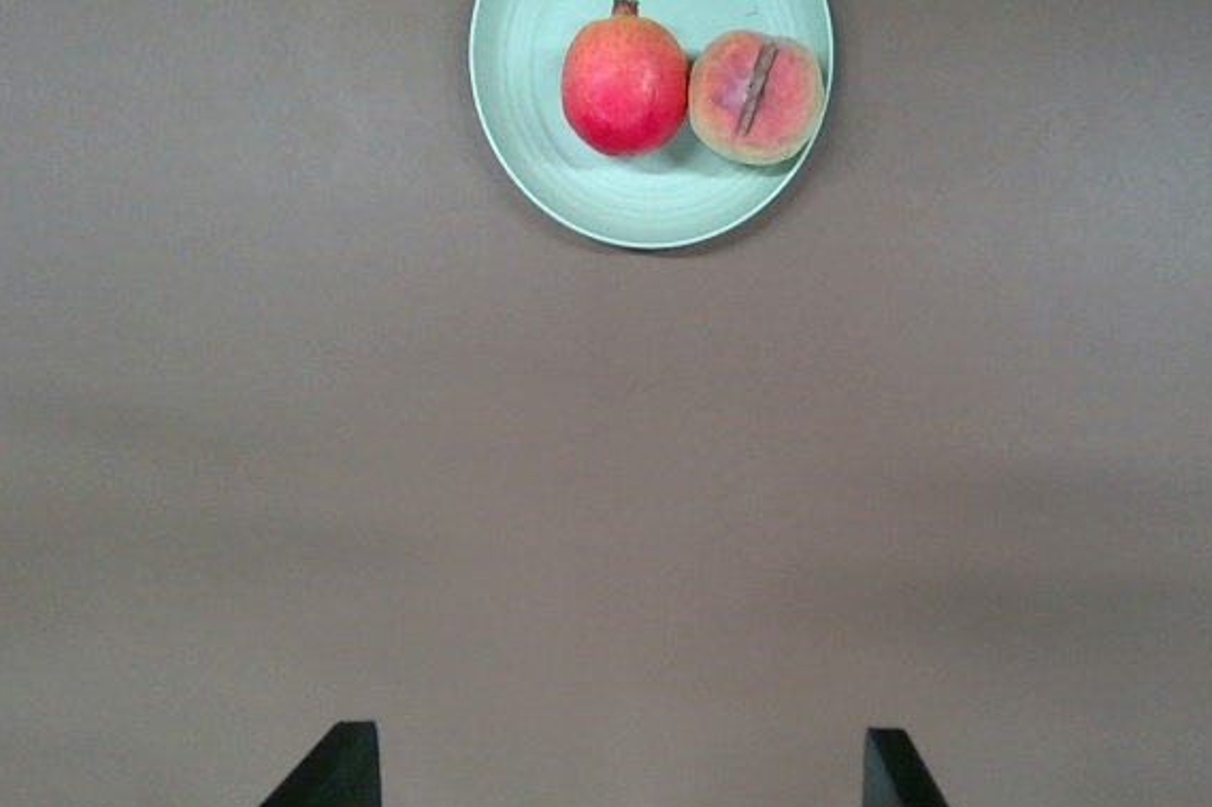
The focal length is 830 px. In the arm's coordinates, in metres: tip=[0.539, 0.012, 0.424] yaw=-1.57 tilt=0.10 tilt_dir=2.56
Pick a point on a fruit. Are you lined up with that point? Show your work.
Fruit: at (623, 86)
Spot straight below the gripper: (694, 411)
Offset right in the picture: about -0.039 m
Offset up in the picture: about 0.201 m
Picture right, in the arm's axes = (cos(yaw), sin(yaw)) = (cos(-1.57), sin(-1.57)) = (0.001, -1.000)
Picture up, in the arm's axes = (-sin(yaw), cos(yaw)) = (1.000, 0.001)
Move = offset right * picture right + offset up * picture up = -0.039 * (0.001, -1.000) + 0.201 * (1.000, 0.001) = (0.201, 0.039) m
New position = tip + move = (0.539, 0.012) + (0.201, 0.039) = (0.740, 0.051) m
Length of the move = sqrt(0.201^2 + 0.039^2) = 0.205 m
Lined up (within 0.02 m)? 0.205 >= 0.02, so no
